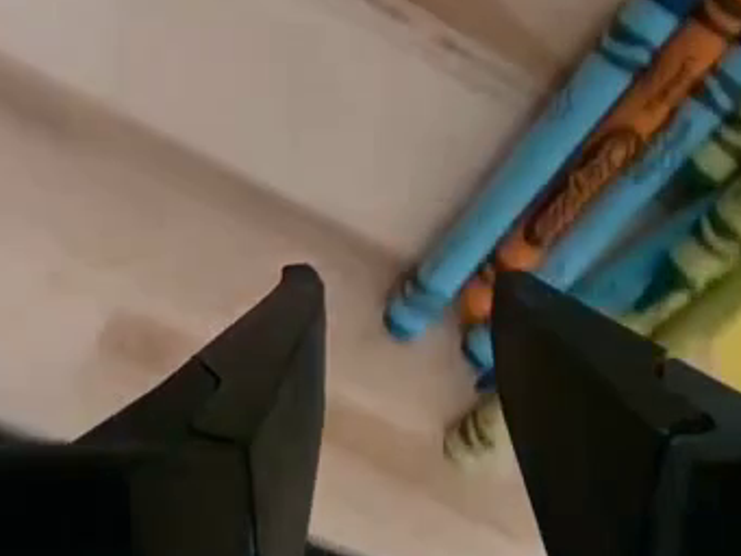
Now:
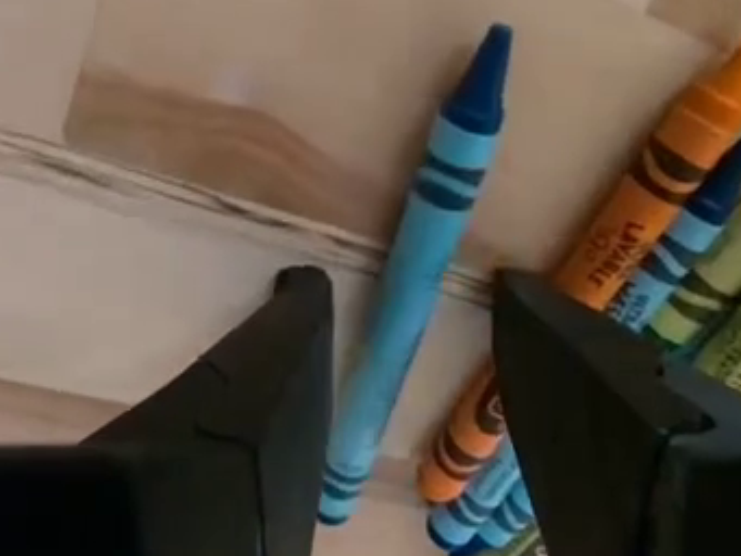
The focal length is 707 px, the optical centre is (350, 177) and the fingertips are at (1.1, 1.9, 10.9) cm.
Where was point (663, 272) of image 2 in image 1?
[710, 102]
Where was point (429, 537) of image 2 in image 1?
[464, 358]
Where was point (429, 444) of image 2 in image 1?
[478, 266]
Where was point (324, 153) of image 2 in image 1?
out of view
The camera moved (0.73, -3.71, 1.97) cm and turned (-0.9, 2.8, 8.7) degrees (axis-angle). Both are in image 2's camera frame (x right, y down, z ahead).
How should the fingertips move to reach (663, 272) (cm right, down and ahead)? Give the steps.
Match in image 1: (710, 102)
Lens distortion: small
Corrected for the turn = (710, 102) rotated by (0.9, -2.8, -8.7) degrees = (653, 43)
Parallax in y = 43 − 272 = -229 px
Pixels from centre = 43 − 177 = -134 px
Depth = (focal length × move down − pixels from centre × move ahead) / parallax = (707 × (-3.71) − (-134) × 1.97) / (-229) = (-2622.97 − (-263.98)) / (-229) = -2358.99 / (-229) = 10.3 cm
Right of the camera = (x − centre x) × depth / focal length = (663 − 350) × 10.3 / 707 = 4.6 cm
Down from the camera = (y − centre y) × depth / focal length = (272 − 177) × 10.3 / 707 = 1.4 cm
From the fingertips = (right, down, depth) − fingertips = (4.6, 1.4, 10.3) − (1.1, 1.9, 10.9) = (3.5, -0.5, -0.6) cm
Would the fingertips close on that exact spot? maybe
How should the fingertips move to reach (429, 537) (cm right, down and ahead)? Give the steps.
Match in image 1: (464, 358)
Lens distortion: small
Corrected for the turn = (464, 358) rotated by (0.9, -2.8, -8.7) degrees = (453, 328)
Parallax in y = 328 − 537 = -209 px
Pixels from centre = 328 − 177 = 151 px
Depth = (focal length × move down − pixels from centre × move ahead) / parallax = (707 × (-3.71) − 151 × 1.97) / (-209) = (-2622.97 − 297.47) / (-209) = -2920.44 / (-209) = 14.0 cm
Right of the camera = (x − centre x) × depth / focal length = (429 − 350) × 14.0 / 707 = 1.6 cm
Down from the camera = (y − centre y) × depth / focal length = (537 − 177) × 14.0 / 707 = 7.1 cm
From the fingertips = (right, down, depth) − fingertips = (1.6, 7.1, 14.0) − (1.1, 1.9, 10.9) = (0.5, 5.2, 3.1) cm
Would the fingertips close on that exact spot? no
